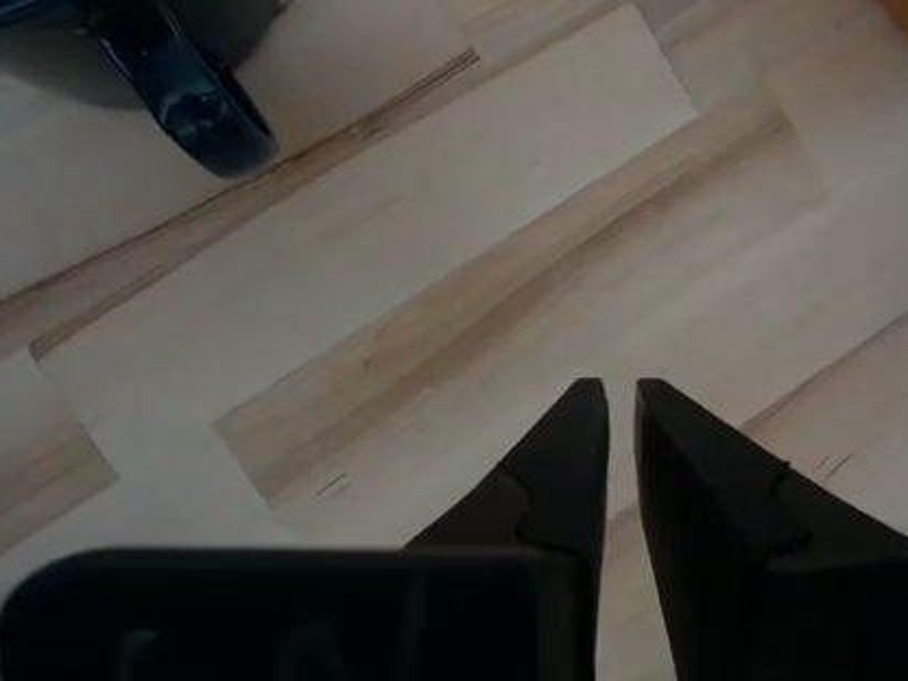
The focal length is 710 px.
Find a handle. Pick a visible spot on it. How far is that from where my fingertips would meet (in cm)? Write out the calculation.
Where the fingertips would meet: pixel (622, 418), depth ≈ 11.0 cm
Handle: pixel (195, 99), depth ≈ 14.6 cm
Forward = object depth - fingertip depth = 14.6 - 11.0 = 3.6 cm
Right of the fingertips ≈ -8.5 cm
Down from the fingertips ≈ -6.0 cm
Total distance = √(forward² + right² + down²) = √(3.6² + (-8.5)² + (-6.0)²) = 11.0 cm
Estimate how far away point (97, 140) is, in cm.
20.0
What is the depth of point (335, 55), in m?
0.21
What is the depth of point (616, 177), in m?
0.22
